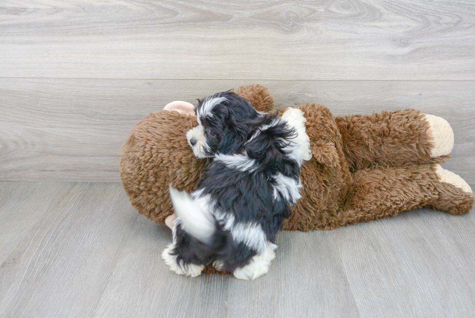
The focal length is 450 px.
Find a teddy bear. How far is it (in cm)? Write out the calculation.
Position in the image: (331, 174)
Opposite edges: (122, 157), (469, 186)
Span in pixels = √((469 − 122)² + (186 − 157)²) = 348 px
Actual span ≈ 57.8 cm
Distance = focal length × actual span / span in pixels = 450 × 57.8 / 348 = 74.7 cm
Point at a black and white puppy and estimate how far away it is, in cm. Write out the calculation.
Position in the image: (237, 187)
Opposite edges: (199, 273), (262, 113)
Span in pixels = √((262 − 199)² + (273 − 113)²) = 172 px
Actual span ≈ 23.9 cm
Distance = focal length × actual span / span in pixels = 450 × 23.9 / 172 = 62.5 cm
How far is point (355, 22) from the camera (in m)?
0.769
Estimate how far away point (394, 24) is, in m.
0.770
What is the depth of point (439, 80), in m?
0.804
